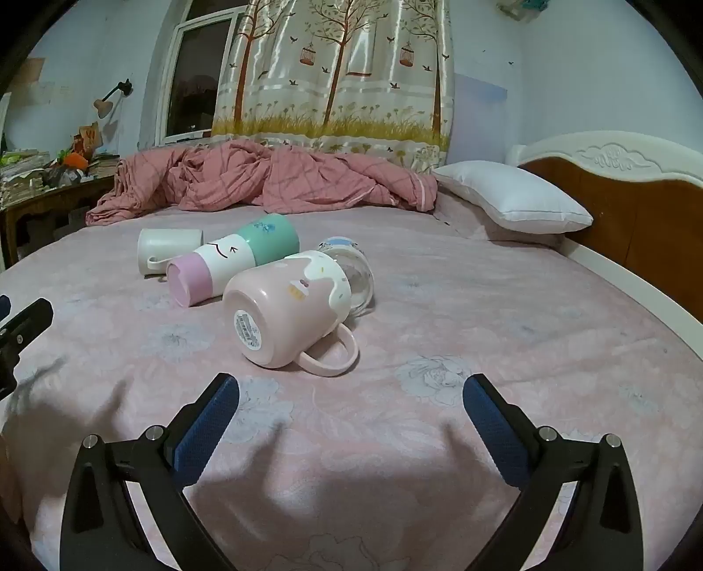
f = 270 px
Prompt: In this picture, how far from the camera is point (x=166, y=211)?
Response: 89.9 centimetres

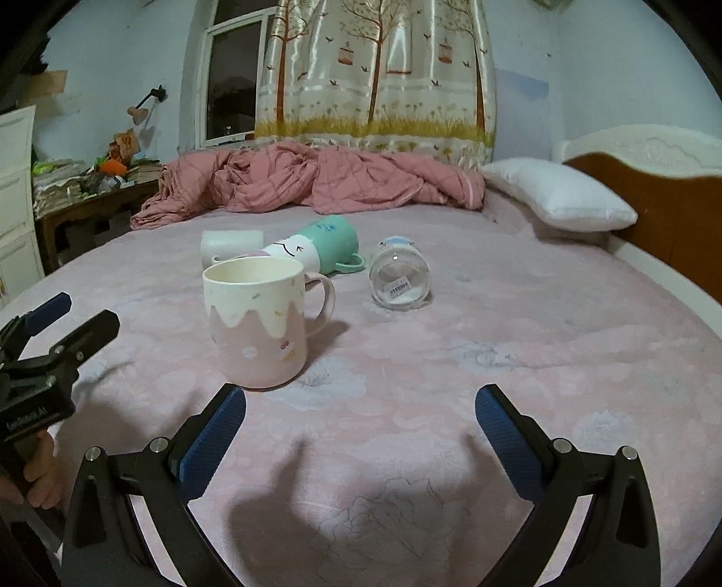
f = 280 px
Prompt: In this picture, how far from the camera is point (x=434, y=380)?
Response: 22.3 centimetres

